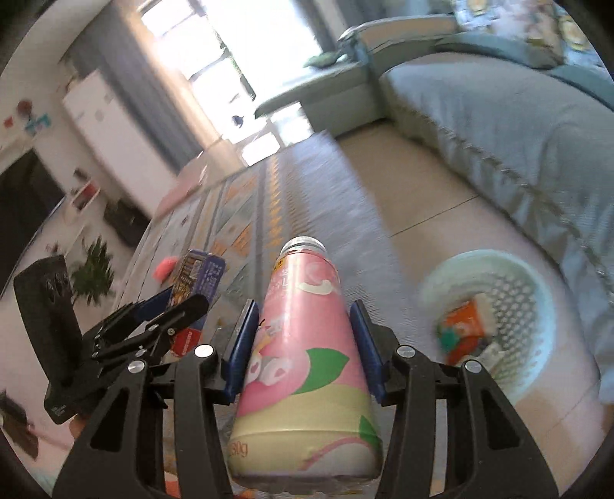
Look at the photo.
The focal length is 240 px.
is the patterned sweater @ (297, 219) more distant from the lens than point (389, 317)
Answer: I can't answer that: there isn't a patterned sweater in the photo.
